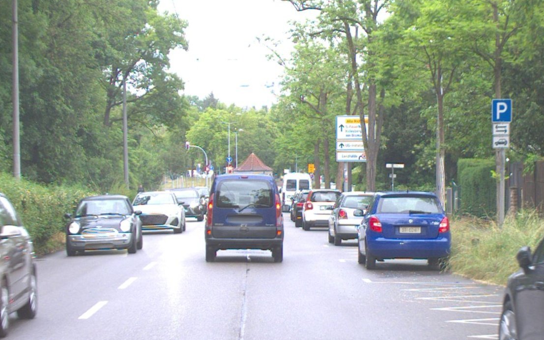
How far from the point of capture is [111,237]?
40514mm

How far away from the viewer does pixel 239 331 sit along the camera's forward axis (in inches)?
705

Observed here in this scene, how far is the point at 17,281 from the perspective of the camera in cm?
1774

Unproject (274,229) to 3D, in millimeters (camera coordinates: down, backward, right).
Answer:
(1177, -33749, 55)

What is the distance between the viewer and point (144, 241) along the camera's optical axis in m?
40.8

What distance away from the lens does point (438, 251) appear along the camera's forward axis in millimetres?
31455

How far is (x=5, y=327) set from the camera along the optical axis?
17.7 meters

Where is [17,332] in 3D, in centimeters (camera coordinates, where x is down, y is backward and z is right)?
(171, -1776, -269)

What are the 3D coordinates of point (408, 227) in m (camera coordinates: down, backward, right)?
(1.06, -31.26, 2.54)

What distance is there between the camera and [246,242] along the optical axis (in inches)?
1330

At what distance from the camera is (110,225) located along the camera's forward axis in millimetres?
40835

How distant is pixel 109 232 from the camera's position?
40676 millimetres
